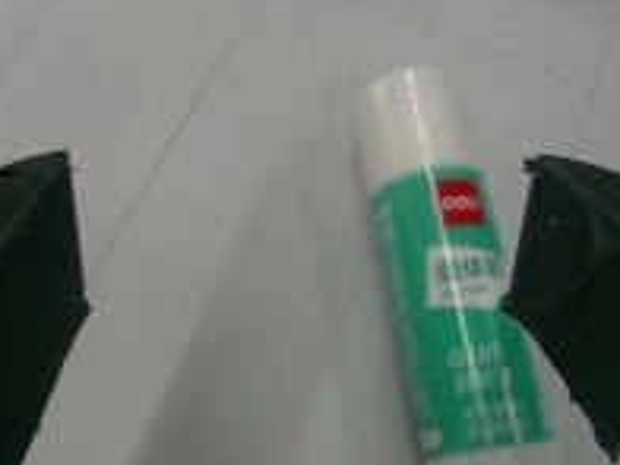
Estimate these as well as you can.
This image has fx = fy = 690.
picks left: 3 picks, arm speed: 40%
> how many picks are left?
3 picks
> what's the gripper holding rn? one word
Nothing
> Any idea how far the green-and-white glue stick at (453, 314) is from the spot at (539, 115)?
About 76mm, straight-line.
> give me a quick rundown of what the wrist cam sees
A glue stick with a green label and a white cap lies on a pale grey surface with a few thin straight lines on it. Dark gripper fingers show at the left and right edges. The image is a bit blurry.
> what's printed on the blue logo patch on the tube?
The patch is red, and it reads deli.
